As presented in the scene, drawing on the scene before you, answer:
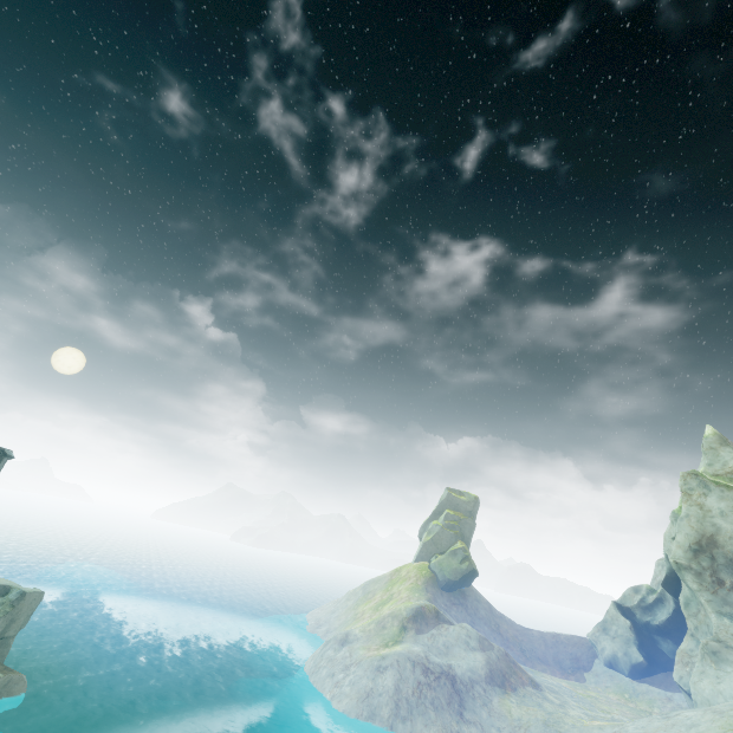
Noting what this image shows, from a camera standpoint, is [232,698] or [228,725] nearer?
[228,725]

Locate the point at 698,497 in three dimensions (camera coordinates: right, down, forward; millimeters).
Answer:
(36100, 14341, 41548)

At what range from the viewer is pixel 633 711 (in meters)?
40.8

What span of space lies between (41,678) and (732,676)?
70.4 metres

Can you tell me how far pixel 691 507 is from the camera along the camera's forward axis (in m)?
41.3

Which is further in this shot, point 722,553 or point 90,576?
point 90,576

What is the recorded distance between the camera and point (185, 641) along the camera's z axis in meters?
59.5

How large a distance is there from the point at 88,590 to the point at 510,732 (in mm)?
75870

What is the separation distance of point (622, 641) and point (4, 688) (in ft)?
209

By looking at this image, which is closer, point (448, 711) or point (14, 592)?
point (14, 592)

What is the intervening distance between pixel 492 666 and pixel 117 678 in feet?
151

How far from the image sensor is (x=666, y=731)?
27683 millimetres

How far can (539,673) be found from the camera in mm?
48749

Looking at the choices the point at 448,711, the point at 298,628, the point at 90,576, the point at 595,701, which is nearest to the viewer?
the point at 448,711

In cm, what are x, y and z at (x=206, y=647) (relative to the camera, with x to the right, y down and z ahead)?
(-2489, 4371, 5833)

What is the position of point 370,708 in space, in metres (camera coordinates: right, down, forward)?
(0.33, 29.66, 32.62)

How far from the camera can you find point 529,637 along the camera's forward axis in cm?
5611

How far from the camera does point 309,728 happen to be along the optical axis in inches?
1229

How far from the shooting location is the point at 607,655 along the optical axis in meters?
49.3

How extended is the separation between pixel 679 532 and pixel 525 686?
2286 centimetres

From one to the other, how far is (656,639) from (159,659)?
227 feet

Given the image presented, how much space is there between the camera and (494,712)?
33943mm

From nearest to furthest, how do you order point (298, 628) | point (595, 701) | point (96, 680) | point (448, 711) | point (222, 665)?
point (448, 711) < point (595, 701) < point (96, 680) < point (222, 665) < point (298, 628)
